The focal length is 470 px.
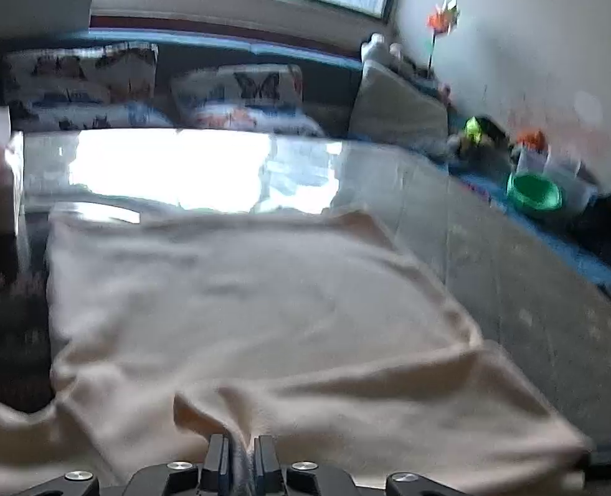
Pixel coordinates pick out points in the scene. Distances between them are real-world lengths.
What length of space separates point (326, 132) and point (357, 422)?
2.072 meters

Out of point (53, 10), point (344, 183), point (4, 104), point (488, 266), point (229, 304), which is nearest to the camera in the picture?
point (229, 304)

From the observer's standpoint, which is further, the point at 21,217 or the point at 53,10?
the point at 53,10

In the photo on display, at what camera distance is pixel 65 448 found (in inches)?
6.11

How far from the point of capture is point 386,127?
225.6cm

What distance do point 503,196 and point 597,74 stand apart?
863 mm

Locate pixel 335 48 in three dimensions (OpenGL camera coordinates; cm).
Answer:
(20.9, 122.1, -263.9)

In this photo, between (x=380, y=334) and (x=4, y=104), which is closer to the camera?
(x=380, y=334)

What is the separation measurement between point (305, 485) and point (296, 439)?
8.6cm

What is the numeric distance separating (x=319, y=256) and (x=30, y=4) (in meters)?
1.855

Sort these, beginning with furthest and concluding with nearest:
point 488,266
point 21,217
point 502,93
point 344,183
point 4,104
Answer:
point 502,93
point 4,104
point 344,183
point 488,266
point 21,217

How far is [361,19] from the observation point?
114.34 inches

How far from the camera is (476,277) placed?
1.392ft

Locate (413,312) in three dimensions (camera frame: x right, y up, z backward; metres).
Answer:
(0.078, -0.044, -0.324)

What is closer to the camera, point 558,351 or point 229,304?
point 229,304

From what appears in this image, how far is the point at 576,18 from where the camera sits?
1876mm

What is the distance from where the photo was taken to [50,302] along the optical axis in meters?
0.239

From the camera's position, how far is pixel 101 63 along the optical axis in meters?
1.545

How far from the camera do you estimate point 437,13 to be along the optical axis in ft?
7.769

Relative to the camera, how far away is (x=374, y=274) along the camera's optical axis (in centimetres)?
35.8

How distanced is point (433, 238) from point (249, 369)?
0.306 meters

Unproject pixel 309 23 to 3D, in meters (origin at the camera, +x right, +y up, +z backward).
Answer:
(0.065, 1.450, -2.733)

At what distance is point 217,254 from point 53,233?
0.395 feet
